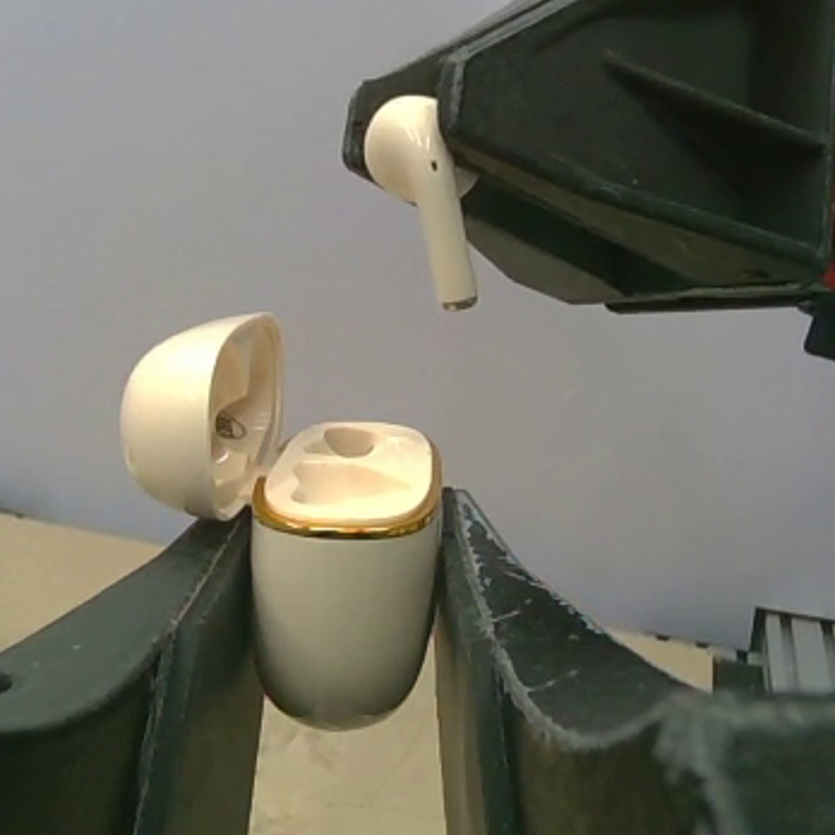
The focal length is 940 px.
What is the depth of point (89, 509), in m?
0.906
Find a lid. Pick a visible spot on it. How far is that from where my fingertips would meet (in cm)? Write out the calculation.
Where the fingertips would meet: pixel (352, 517), depth ~ 14.8 cm
Lid: pixel (205, 392), depth ~ 10.4 cm
Ahead = object depth - fingertip depth = 10.4 - 14.8 = -4.4 cm
Right of the fingertips ~ -1.4 cm
Down from the fingertips ~ -2.1 cm
Straight-line distance = sqrt(ahead**2 + right**2 + down**2) = sqrt((-4.4)**2 + (-1.4)**2 + (-2.1)**2) = 5.1 cm
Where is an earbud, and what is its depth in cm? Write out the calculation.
Location: (406, 152)
Edge pixels: (385, 104), (476, 286)
Span in the image = sqrt((476 - 385)**2 + (286 - 104)**2) = 203 px
True span ~ 2.9 cm
Distance = focal length * true span / span in the image = 940 * 2.9 / 203 = 13.4 cm
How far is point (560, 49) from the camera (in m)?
0.139
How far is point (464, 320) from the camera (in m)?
0.730
